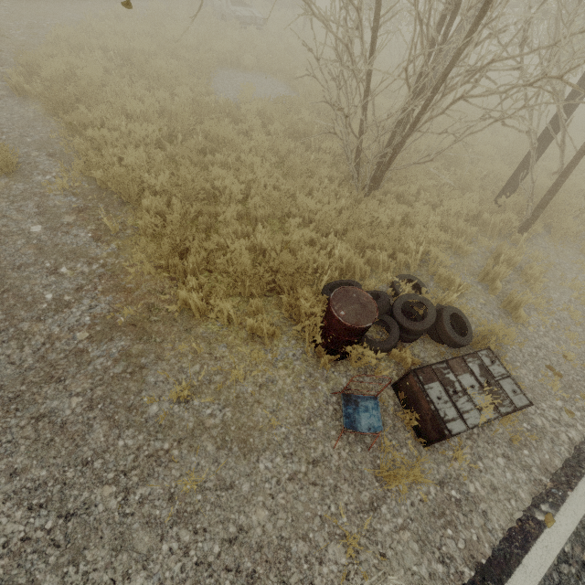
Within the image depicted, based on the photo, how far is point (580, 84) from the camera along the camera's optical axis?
5.47 metres

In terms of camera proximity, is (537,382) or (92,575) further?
(537,382)

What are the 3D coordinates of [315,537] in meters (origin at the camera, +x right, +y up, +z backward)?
(0.22, -2.28, -2.72)

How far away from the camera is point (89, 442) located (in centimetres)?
286

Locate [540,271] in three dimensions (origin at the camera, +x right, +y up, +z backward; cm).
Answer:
(482, 42, -568)

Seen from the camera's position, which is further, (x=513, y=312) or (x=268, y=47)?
(x=268, y=47)

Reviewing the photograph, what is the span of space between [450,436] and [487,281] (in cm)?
351

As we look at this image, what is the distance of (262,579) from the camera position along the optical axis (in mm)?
2486

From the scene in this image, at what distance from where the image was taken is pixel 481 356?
12.1ft

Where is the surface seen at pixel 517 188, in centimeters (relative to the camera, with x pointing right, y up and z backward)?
(552, 254, -717)

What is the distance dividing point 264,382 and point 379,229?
3587 millimetres

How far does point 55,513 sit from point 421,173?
8.52m

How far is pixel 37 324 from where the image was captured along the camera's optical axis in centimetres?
366

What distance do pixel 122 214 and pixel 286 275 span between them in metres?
3.20

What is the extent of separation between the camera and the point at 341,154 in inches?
297

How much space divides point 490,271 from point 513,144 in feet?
23.4

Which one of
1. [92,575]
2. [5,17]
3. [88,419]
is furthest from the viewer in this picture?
[5,17]

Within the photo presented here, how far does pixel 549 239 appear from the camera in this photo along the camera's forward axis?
22.2ft

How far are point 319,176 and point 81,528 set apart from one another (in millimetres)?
6539

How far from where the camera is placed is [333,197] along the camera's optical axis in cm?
586

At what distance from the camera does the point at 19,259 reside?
4.18m

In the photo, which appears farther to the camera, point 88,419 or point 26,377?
point 26,377

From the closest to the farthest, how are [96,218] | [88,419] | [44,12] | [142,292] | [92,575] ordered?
[92,575] → [88,419] → [142,292] → [96,218] → [44,12]
